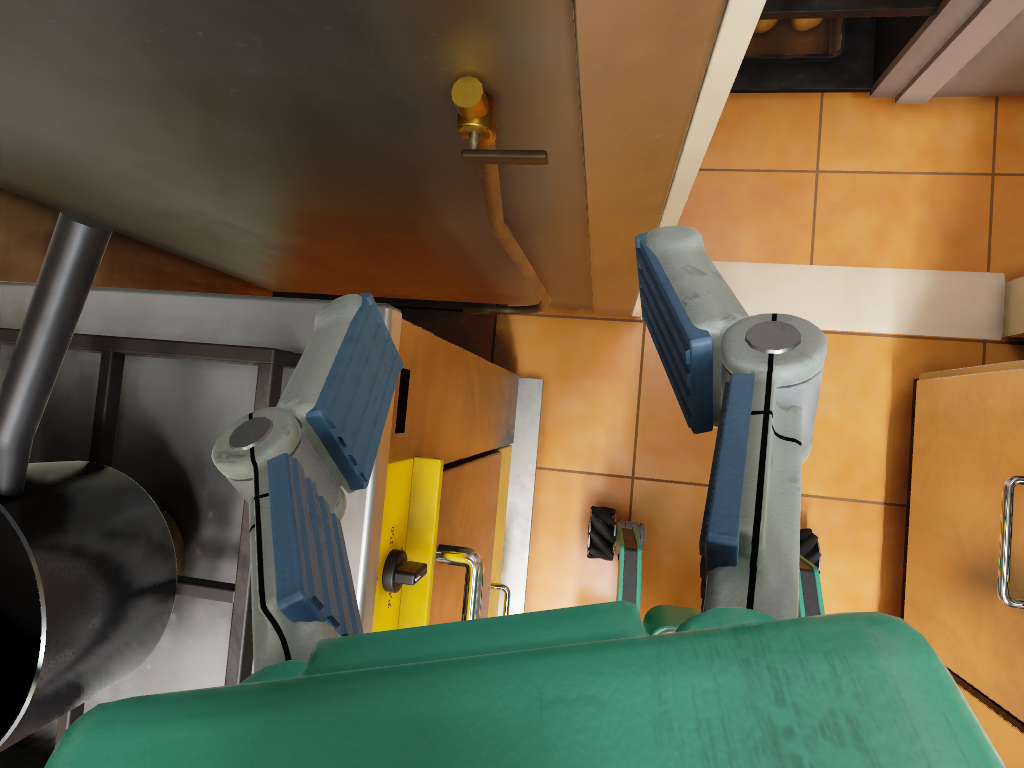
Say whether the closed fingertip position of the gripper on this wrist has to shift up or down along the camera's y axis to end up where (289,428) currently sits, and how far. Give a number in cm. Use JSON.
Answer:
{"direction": "down", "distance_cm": 2.1}

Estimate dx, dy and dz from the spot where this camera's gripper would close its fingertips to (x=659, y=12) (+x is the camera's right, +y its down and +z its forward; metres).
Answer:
(0.084, -0.198, 0.192)

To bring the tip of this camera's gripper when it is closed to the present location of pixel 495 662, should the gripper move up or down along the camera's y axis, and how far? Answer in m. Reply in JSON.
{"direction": "down", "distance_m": 0.035}

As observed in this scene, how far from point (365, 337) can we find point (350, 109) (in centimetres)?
42.9

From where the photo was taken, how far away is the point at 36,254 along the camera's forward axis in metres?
0.82

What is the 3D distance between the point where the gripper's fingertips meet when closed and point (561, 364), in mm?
1158

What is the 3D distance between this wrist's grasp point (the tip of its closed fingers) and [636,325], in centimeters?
117.1

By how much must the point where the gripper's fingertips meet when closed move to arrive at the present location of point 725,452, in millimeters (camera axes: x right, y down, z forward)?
(28, 22, -54)

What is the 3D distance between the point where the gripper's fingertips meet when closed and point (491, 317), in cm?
119.4

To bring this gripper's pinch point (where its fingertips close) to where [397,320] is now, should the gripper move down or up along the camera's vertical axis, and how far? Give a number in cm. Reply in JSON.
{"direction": "up", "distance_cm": 3.8}

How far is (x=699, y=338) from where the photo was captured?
0.09 metres

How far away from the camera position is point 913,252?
117.6cm

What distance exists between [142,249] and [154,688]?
0.83 metres

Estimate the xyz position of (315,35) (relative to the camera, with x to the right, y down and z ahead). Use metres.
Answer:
(-0.133, -0.236, 0.380)

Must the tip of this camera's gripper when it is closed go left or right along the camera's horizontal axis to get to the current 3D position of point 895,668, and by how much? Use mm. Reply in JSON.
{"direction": "right", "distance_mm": 26}

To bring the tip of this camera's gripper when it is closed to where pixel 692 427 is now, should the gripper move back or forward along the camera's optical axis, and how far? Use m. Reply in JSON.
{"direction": "back", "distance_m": 0.023}

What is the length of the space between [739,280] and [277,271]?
0.98 meters

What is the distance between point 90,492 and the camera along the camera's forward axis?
0.36 metres

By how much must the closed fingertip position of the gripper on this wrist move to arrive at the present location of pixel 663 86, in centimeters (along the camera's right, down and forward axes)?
(10.5, -19.3, 26.2)

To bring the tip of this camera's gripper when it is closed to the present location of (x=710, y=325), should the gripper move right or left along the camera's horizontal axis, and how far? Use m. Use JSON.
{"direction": "right", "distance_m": 0.033}
